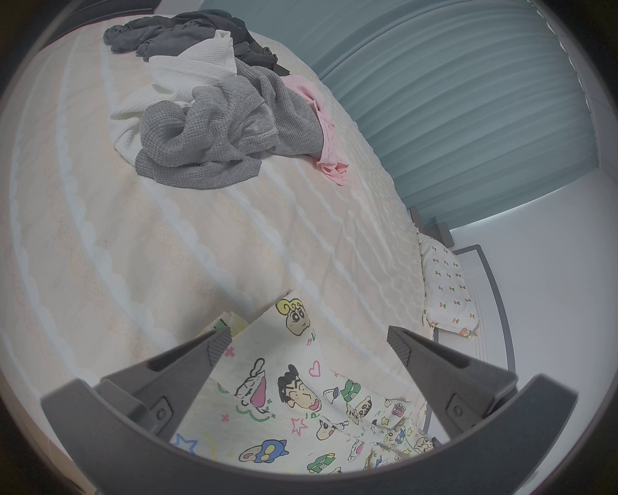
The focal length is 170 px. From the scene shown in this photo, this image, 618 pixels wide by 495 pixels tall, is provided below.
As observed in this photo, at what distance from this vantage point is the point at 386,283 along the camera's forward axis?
41.2 centimetres

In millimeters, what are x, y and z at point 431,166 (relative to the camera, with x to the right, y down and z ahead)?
(962, -635, 1040)

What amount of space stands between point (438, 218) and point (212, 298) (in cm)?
182.0

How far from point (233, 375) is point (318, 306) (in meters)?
0.145

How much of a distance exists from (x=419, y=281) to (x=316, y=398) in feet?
2.558

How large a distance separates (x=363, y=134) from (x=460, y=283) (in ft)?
4.049

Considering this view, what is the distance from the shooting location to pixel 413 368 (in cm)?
6.3

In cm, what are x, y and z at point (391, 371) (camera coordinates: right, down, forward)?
(20.0, 29.9, 31.8)

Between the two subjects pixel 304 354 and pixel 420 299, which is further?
pixel 420 299

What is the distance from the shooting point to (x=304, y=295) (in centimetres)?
21.0

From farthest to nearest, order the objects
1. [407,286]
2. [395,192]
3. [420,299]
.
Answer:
[395,192] > [420,299] > [407,286]

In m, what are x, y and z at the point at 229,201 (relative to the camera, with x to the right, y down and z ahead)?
(-0.090, -0.052, 0.176)

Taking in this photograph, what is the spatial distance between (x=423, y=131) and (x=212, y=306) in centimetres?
149.1

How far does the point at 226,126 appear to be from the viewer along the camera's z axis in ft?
0.434

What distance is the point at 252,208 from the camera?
0.195m

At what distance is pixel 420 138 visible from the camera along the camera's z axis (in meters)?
0.942

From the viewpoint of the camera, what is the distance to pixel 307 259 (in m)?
0.231

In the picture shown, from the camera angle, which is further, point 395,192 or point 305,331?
point 395,192

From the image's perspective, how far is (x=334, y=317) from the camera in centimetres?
23.7

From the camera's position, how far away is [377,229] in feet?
1.498

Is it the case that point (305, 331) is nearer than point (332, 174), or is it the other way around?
point (305, 331)

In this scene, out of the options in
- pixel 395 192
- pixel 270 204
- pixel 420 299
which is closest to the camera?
pixel 270 204

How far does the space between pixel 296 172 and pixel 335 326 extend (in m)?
0.262
